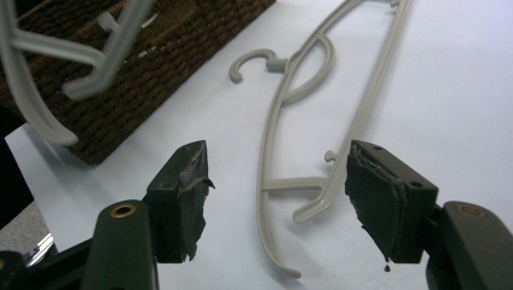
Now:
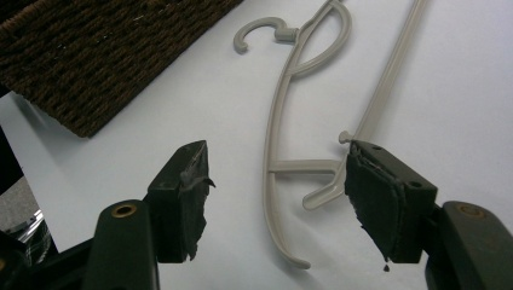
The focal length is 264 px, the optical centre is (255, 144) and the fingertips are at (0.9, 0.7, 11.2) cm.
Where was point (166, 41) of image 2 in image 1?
[168, 74]
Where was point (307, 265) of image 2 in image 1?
[298, 274]
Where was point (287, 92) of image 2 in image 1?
[278, 117]
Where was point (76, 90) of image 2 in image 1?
[87, 121]
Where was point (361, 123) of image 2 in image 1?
[344, 142]
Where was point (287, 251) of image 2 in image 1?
[279, 262]
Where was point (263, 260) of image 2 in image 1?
[257, 271]
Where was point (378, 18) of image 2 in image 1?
[358, 47]
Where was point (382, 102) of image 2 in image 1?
[363, 122]
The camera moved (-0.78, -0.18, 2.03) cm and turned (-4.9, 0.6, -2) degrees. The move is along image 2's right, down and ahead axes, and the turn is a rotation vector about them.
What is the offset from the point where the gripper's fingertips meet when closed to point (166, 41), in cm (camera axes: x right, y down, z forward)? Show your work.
In image 1: (168, 74)
Lens distortion: small
Corrected for the turn = (168, 74) rotated by (4.9, -0.6, 2) degrees = (165, 46)
Parallax in y = 46 − 41 = 5 px, too small to triangulate
Depth by eye ≈ 31.0 cm
Right of the camera ≈ -10.6 cm
Down from the camera ≈ -12.2 cm
Offset = (right, down, depth) − fingertips = (-10.6, -12.2, 31.0) − (0.9, 0.7, 11.2) = (-11.5, -12.9, 19.8) cm
Between the fingers? no
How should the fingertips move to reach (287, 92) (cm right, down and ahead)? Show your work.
In image 1: (278, 117)
Lens distortion: small
Corrected for the turn = (278, 117) rotated by (4.9, -0.6, 2) degrees = (277, 95)
Parallax in x = 277 − 287 = -10 px
Pixels from centre = 277 − 255 = 22 px
Depth = (focal length × move right − pixels from centre × move ahead) / parallax = (264 × (-0.78) − 22 × 2.03) / (-10) = (-205.92 − 44.66) / (-10) = -250.58 / (-10) = 25.1 cm
Right of the camera = (x − centre x) × depth / focal length = (287 − 255) × 25.1 / 264 = 3.0 cm
Down from the camera = (y − centre y) × depth / focal length = (92 − 144) × 25.1 / 264 = -4.9 cm
Offset = (right, down, depth) − fingertips = (3.0, -4.9, 25.1) − (0.9, 0.7, 11.2) = (2.1, -5.6, 13.9) cm
Between the fingers? no
